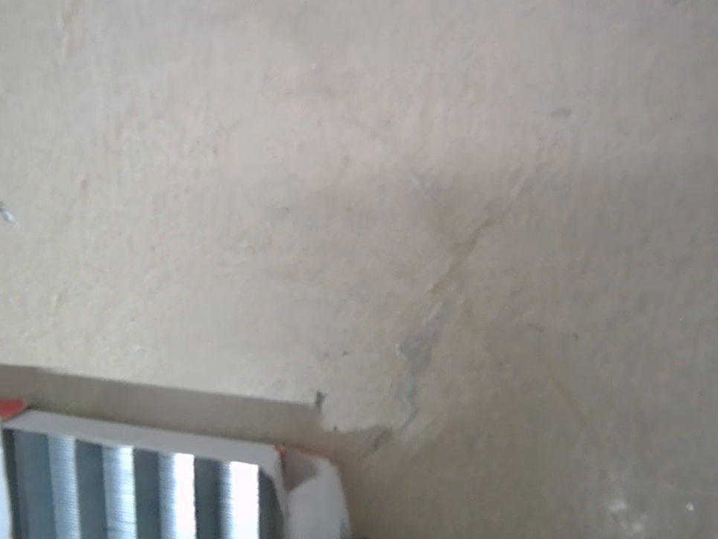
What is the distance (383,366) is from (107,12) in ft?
0.272

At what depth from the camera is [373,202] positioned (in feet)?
0.307

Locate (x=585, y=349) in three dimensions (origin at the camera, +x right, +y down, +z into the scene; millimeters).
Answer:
(40, 13, 90)

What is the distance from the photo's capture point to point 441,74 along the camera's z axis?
0.090 m

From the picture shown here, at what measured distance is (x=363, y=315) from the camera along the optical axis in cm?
9.6

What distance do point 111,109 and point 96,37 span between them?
1.3cm

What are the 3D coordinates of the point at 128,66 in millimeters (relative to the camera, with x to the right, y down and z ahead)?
(-45, -37, 98)

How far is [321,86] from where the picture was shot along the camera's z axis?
9.3 centimetres

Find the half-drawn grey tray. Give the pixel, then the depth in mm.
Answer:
[138, 437], 100 mm

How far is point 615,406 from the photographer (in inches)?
3.54

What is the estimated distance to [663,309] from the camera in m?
0.087

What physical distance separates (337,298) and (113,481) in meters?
0.058

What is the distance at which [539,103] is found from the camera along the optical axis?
8.8 centimetres

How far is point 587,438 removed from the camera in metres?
0.091

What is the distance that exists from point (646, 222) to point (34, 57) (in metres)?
0.119

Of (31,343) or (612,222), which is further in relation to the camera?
(31,343)
